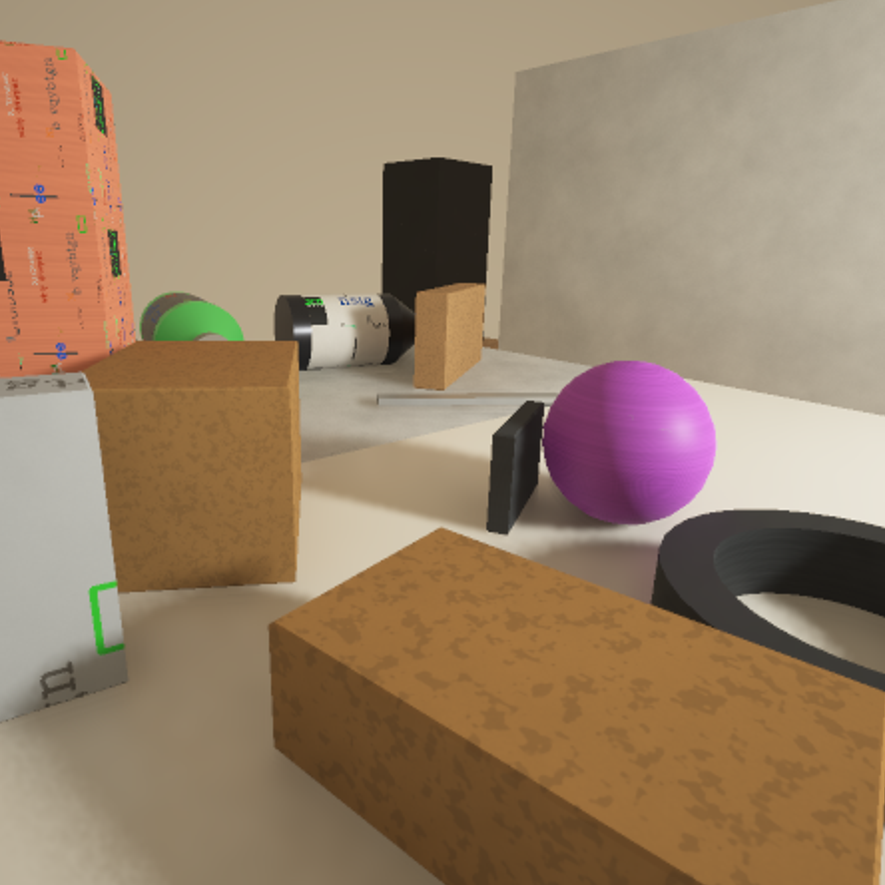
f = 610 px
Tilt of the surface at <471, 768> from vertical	0°
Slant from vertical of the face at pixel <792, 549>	0°
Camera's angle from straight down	72°
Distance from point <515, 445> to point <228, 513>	4.1 inches
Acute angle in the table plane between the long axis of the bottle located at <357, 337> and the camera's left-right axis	29°
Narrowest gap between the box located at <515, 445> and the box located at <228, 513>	2.9 inches
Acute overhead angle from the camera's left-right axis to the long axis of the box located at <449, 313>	75°
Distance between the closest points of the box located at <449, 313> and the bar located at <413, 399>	1.4 inches
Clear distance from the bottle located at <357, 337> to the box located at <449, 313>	0.5 inches
